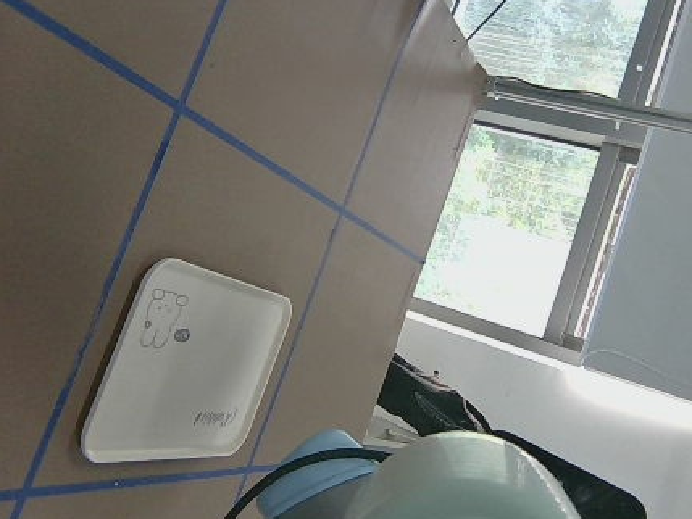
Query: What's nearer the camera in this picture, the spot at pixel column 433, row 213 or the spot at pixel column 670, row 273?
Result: the spot at pixel column 433, row 213
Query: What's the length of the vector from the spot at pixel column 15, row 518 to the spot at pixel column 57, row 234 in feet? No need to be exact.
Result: 1 ft
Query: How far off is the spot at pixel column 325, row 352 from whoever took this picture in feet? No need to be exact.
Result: 4 ft
